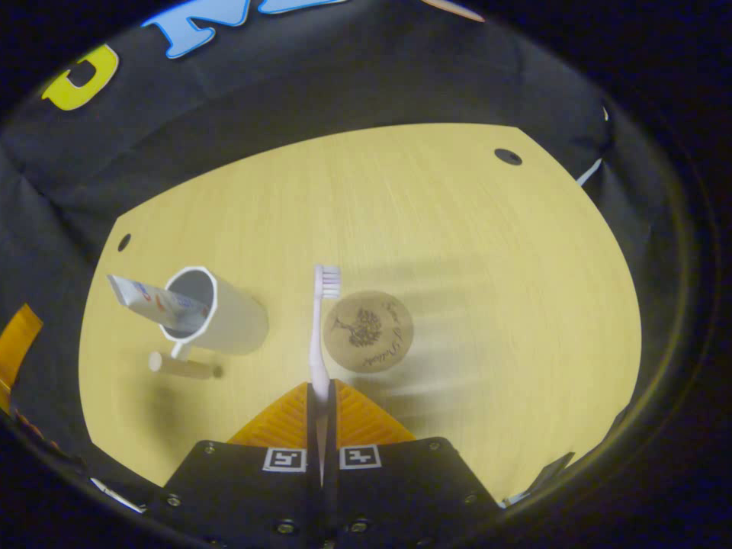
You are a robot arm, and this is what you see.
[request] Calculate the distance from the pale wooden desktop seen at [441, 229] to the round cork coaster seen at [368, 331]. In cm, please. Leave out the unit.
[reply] 14.8
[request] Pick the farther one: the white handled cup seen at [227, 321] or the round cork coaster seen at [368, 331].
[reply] round cork coaster
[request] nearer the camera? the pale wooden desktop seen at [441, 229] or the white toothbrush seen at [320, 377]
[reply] white toothbrush
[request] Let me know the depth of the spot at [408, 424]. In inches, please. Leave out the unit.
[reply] 7.2
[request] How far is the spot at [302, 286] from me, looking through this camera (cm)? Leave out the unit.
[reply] 24.4
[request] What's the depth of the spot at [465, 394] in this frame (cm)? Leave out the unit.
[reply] 19.1
